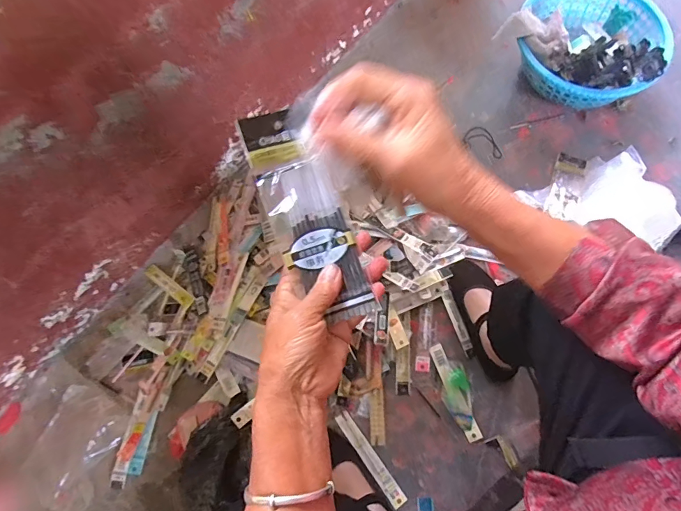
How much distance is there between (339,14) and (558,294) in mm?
865

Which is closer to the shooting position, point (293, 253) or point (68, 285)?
point (293, 253)

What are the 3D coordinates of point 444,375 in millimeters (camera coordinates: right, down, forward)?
(197, 223, 730)

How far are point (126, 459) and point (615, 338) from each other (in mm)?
819

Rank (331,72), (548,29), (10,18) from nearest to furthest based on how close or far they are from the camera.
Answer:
(10,18)
(548,29)
(331,72)

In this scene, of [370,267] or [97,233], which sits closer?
[370,267]

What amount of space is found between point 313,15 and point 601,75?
618 millimetres

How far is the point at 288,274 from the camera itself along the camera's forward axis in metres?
0.34

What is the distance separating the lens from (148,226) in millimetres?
848

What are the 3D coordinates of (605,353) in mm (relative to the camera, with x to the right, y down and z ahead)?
(198, 73, 279)

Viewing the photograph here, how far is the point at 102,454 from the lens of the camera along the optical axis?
767mm

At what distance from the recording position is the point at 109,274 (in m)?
0.84

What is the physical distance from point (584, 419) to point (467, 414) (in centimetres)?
39.1

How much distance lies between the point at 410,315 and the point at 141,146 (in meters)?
0.57

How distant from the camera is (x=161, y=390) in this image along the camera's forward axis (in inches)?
30.88

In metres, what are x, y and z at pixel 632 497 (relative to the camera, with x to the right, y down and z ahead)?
(0.171, 0.141, 0.218)

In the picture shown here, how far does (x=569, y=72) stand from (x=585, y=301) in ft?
2.43

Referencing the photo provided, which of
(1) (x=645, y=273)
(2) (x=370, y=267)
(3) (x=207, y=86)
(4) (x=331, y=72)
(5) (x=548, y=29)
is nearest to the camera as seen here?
(1) (x=645, y=273)

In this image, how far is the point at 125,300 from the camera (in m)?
0.88

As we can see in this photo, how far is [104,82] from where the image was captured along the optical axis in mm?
608

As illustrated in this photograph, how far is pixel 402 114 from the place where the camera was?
248 mm

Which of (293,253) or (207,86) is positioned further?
(207,86)

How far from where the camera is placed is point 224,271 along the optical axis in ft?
2.72
